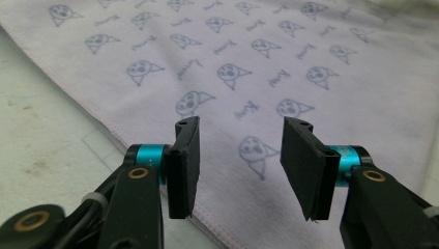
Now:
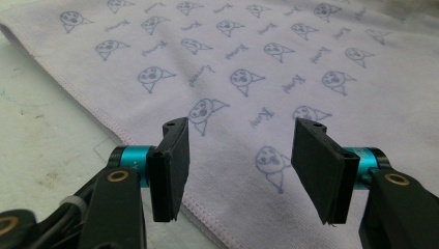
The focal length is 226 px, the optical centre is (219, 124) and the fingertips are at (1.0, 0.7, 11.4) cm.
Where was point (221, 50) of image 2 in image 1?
[209, 45]
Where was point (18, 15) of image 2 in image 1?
[6, 7]
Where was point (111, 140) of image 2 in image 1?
[99, 131]
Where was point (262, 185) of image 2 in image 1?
[245, 172]
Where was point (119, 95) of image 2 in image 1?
[108, 88]
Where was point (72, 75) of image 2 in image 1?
[61, 68]
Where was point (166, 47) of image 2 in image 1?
[155, 41]
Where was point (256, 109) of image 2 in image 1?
[241, 102]
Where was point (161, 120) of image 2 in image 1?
[149, 112]
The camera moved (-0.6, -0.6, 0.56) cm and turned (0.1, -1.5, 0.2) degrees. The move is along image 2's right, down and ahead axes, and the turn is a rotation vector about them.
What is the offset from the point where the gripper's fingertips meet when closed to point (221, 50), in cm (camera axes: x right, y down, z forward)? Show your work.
Match in image 1: (209, 45)
Lens distortion: small
Corrected for the turn = (209, 45) rotated by (-0.1, 1.5, -0.2) degrees = (215, 46)
Shift in x = 215 - 221 = -6 px, too small to triangulate
Estimated depth ~ 22.3 cm
Right of the camera = (x - centre x) * depth / focal length = (221 - 219) * 22.3 / 226 = 0.2 cm
Down from the camera = (y - centre y) * depth / focal length = (50 - 124) * 22.3 / 226 = -7.3 cm
Offset = (right, down, depth) - fingertips = (0.2, -7.3, 22.3) - (1.0, 0.7, 11.4) = (-0.8, -8.0, 10.9) cm
Between the fingers? no
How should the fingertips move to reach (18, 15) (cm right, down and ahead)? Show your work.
Match in image 1: (6, 7)
Lens distortion: small
Corrected for the turn = (6, 7) rotated by (-0.1, 1.5, -0.2) degrees = (17, 11)
Shift in y = 11 - 15 = -4 px, too small to triangulate
Estimated depth ~ 22.2 cm
Right of the camera ~ -20.0 cm
Down from the camera ~ -10.9 cm
Offset = (right, down, depth) - fingertips = (-20.0, -10.9, 22.2) - (1.0, 0.7, 11.4) = (-21.0, -11.6, 10.8) cm
Between the fingers? no
